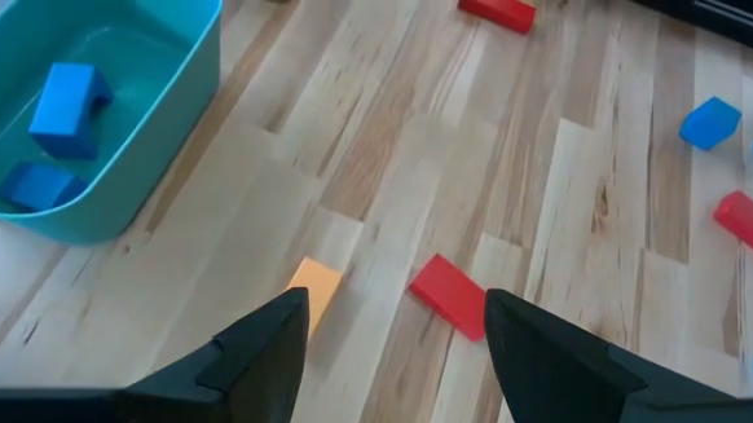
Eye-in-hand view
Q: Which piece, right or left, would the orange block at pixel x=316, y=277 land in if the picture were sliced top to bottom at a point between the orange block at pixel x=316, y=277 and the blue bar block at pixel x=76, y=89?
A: Right
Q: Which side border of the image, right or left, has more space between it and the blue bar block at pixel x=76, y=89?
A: Right
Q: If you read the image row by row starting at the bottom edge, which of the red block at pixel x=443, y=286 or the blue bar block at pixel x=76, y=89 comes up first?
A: The red block
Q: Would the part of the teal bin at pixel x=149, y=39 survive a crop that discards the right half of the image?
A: Yes
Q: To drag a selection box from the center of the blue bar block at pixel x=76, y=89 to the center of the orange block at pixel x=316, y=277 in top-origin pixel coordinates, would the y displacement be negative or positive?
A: Positive
